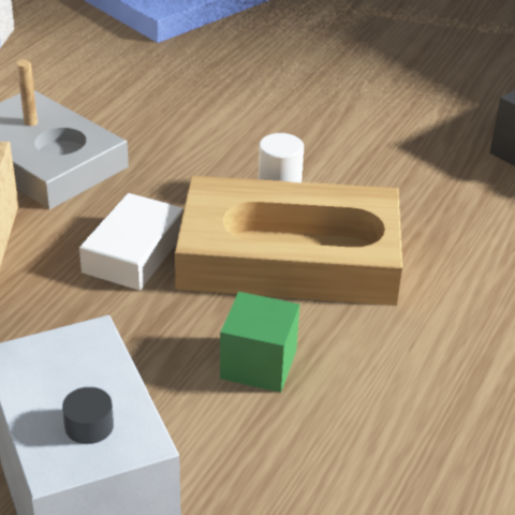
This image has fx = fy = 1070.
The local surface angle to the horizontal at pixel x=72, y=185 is 90°.
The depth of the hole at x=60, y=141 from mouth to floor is 1 cm.
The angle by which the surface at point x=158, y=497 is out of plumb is 0°.
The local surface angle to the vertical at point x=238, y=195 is 90°.
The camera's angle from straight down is 52°.
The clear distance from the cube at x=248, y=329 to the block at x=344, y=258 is 3 cm.
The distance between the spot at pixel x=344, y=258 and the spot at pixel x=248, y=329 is 7 cm.
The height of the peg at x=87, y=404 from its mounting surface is 1 cm.
